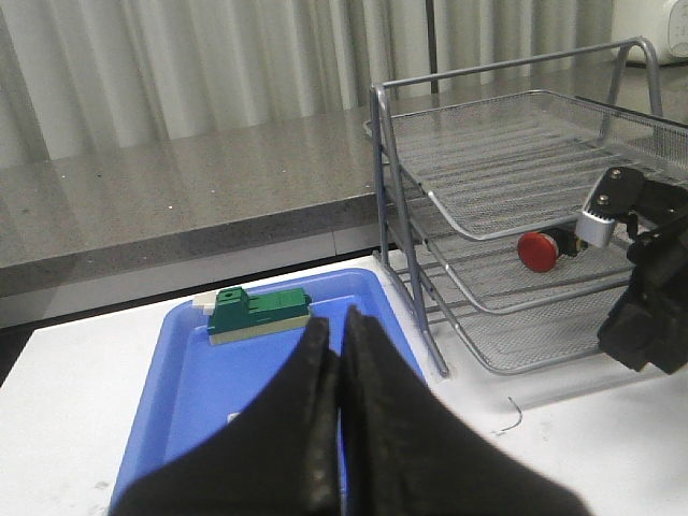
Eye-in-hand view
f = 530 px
the surface at 131,289 camera range: 72.1 cm
range to the surface at 441,316: 59.8 cm
far object the surface at 490,274 vs the surface at 242,123: The surface at 242,123
the surface at 491,200 or the surface at 2,67 farther away: The surface at 2,67
estimated depth of the surface at 27,106: 117.9 cm
the surface at 242,123 / the surface at 131,289 distance: 64.4 cm
dist the surface at 490,274 to the surface at 2,67: 111.4 cm
